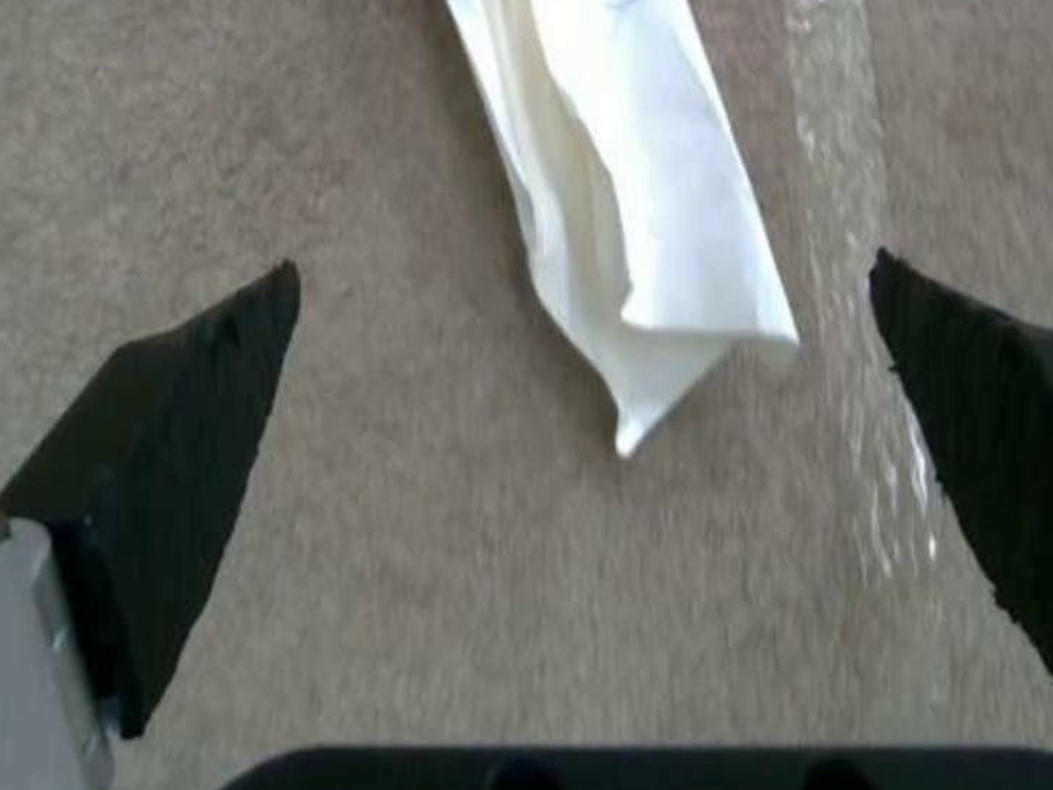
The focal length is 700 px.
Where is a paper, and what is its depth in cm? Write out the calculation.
Pixel: (591, 103)
Edge pixels: (488, 120), (699, 36)
Size in pixels = sqrt((699 - 488)^2 + (120 - 36)^2) = 227 px
Actual size ≈ 7.9 cm
Distance from the camera = focal length * actual size / size in pixels = 700 * 7.9 / 227 = 24.4 cm
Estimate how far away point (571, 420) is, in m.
0.272
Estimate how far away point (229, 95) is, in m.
0.266
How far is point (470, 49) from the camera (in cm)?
25.3
